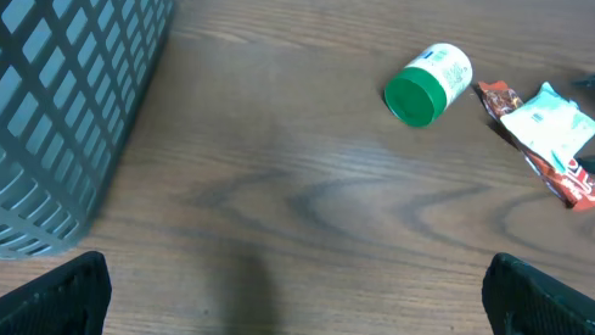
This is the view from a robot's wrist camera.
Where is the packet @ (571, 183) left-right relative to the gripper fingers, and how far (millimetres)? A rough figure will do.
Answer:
Right by 302 mm
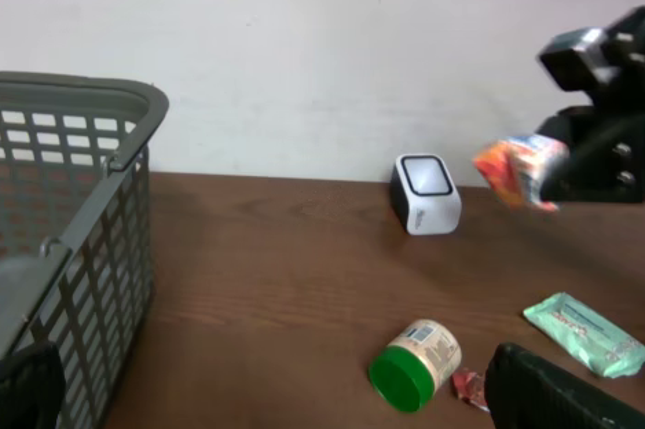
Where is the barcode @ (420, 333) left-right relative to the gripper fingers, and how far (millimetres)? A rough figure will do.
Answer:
Right by 163 mm
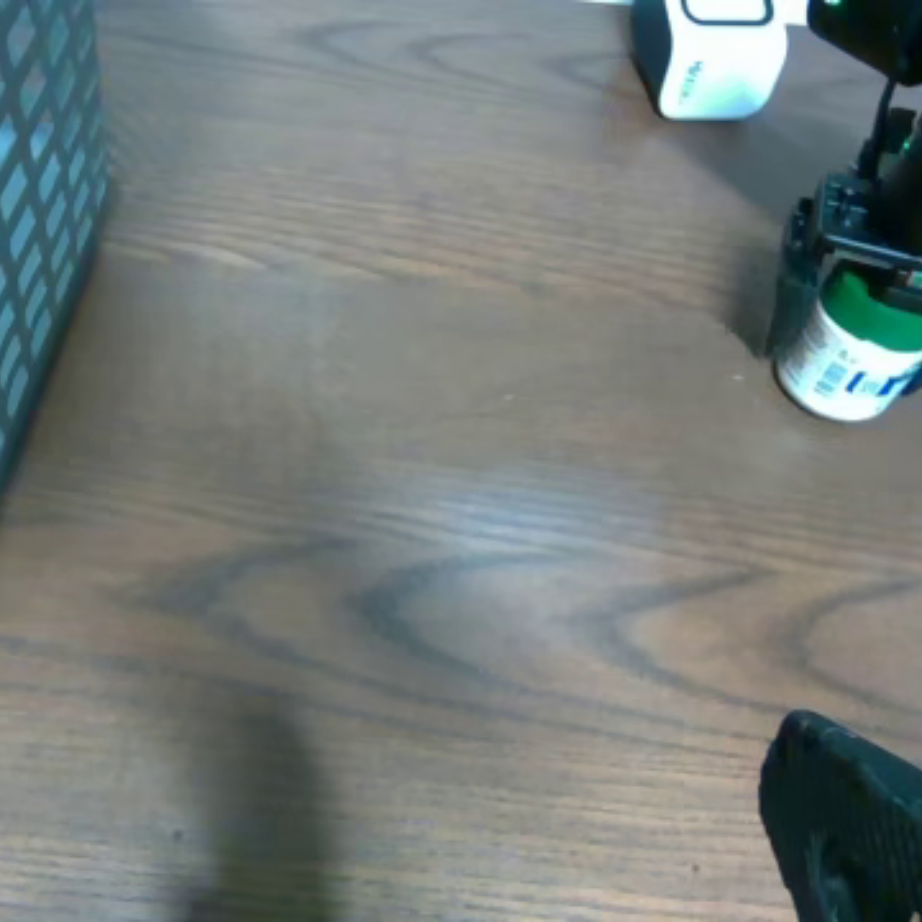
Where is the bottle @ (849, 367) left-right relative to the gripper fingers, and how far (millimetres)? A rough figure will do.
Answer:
Right by 263 mm
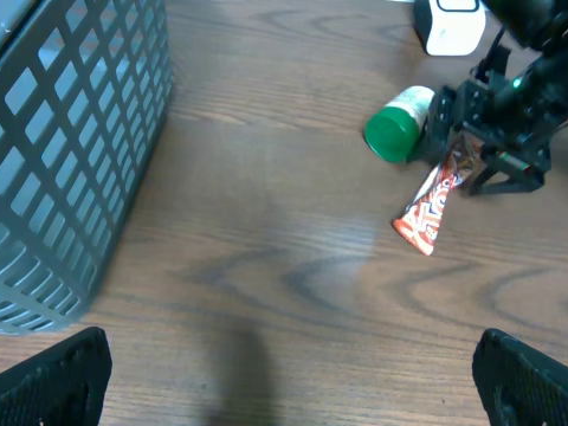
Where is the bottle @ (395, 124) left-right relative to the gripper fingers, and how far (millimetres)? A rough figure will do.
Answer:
Right by 125 mm
